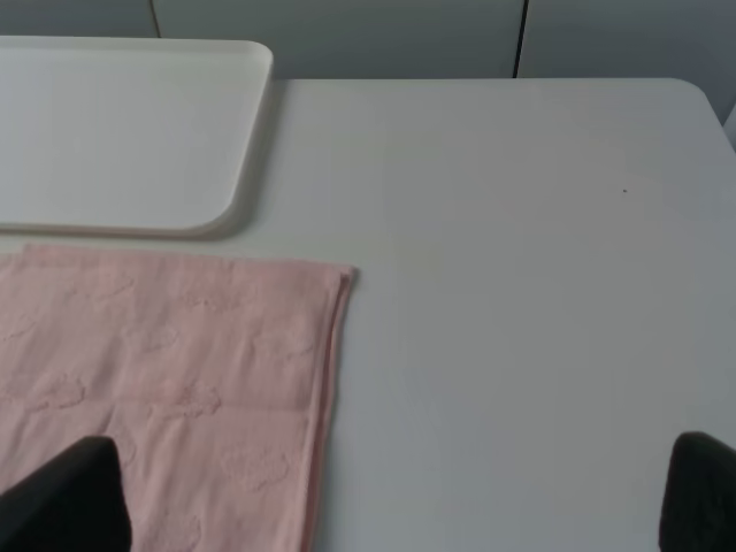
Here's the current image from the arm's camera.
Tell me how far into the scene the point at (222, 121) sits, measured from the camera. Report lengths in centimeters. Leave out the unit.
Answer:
62.3
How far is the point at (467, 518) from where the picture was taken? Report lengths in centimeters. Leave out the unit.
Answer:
38.3
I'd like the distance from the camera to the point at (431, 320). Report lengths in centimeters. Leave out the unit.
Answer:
47.1
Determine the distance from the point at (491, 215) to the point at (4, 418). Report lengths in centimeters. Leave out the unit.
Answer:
35.7
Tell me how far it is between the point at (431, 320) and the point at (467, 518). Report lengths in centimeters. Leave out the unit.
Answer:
13.5
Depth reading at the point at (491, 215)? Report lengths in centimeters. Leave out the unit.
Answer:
53.9
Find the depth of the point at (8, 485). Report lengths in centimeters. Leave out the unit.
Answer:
39.0
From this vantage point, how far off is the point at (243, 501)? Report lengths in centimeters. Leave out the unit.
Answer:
37.9
